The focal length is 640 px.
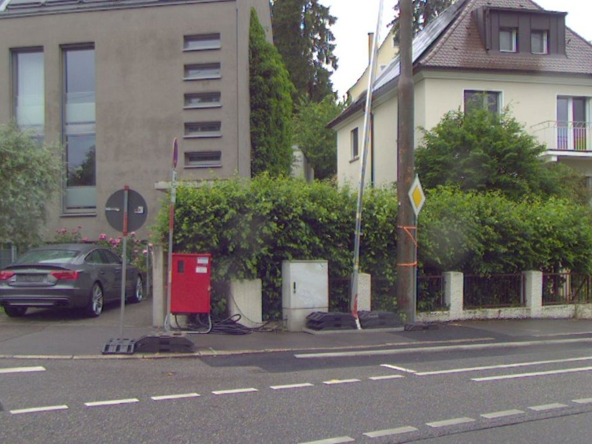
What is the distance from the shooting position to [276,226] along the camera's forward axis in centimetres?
1183

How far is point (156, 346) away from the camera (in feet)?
28.6

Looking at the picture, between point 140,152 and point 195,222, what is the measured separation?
317 inches

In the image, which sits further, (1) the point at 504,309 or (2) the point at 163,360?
(1) the point at 504,309

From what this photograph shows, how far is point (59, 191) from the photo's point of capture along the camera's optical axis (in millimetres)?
18915

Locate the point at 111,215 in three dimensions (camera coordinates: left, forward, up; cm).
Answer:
(261, 887, 8)

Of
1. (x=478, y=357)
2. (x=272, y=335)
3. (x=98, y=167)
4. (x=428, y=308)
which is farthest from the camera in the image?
(x=98, y=167)

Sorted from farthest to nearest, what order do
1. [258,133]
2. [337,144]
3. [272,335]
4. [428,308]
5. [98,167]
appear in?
[337,144] → [258,133] → [98,167] → [428,308] → [272,335]

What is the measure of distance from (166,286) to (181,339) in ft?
6.40

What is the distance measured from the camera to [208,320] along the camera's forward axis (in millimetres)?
10671

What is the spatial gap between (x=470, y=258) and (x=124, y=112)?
1063cm

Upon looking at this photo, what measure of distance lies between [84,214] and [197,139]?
4037mm

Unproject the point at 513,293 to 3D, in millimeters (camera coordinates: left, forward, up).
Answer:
(-5049, 15246, -1621)

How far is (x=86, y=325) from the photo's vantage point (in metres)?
10.6

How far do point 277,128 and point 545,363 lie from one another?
1598 centimetres

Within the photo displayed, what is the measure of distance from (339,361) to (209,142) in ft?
36.9

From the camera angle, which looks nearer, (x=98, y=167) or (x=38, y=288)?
(x=38, y=288)

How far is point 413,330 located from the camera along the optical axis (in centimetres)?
1127

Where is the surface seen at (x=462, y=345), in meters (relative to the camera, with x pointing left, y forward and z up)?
(-2.66, 10.42, -1.90)

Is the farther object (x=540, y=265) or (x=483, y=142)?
(x=483, y=142)

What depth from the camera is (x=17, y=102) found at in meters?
19.3

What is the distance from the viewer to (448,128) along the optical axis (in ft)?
65.3

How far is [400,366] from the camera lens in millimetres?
8133
